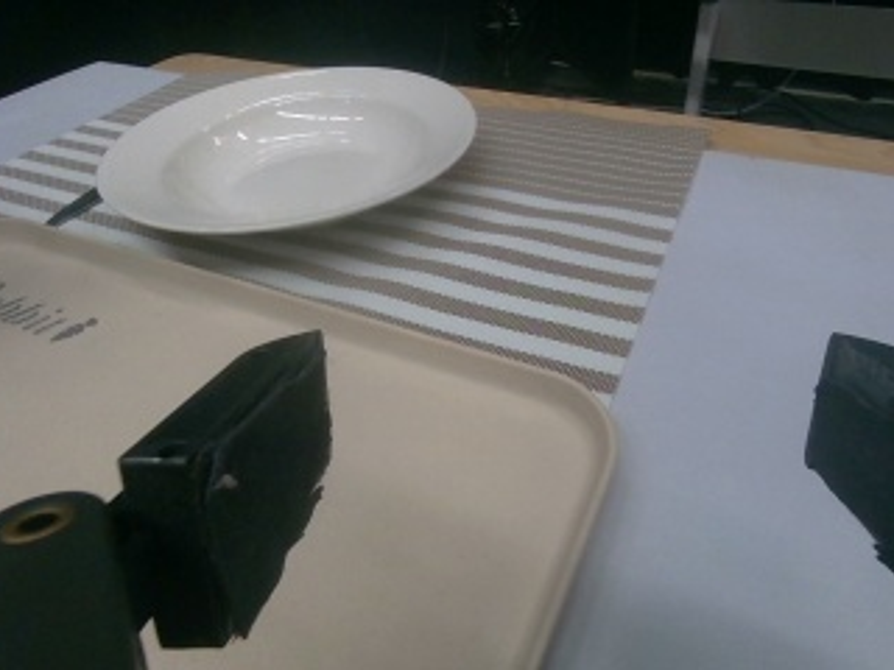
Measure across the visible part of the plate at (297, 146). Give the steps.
True size ≈ 20.4 cm
Edges: (100, 182), (472, 120)
Size in the image = √((472 − 100)² + (182 − 120)²) = 377 px
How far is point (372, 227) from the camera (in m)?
0.338
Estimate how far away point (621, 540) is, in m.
0.196
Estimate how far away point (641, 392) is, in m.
0.242
